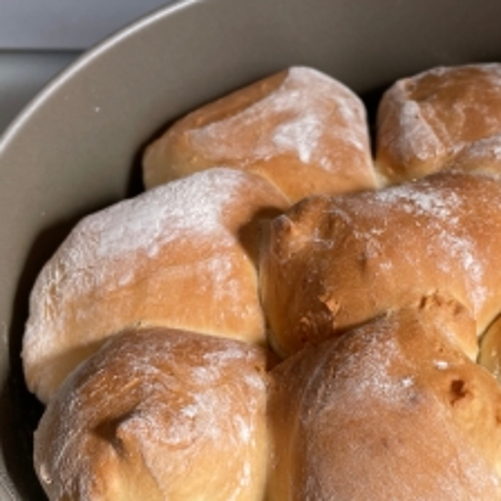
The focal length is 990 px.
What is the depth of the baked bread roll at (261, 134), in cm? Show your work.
Endpoints: (141, 160), (367, 122)
Real span: about 6.4 cm
Span in the image = sqrt((367 - 141)^2 + (160 - 122)^2) = 229 px
Distance from the camera = focal length * real span / span in the image = 990 * 6.4 / 229 = 27.7 cm
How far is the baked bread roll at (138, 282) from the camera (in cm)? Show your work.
Endpoints: (36, 278), (285, 206)
Real span: about 6.3 cm
Span in the image = sqrt((285 - 36)^2 + (278 - 206)^2) = 259 px
Distance from the camera = focal length * real span / span in the image = 990 * 6.3 / 259 = 24.1 cm
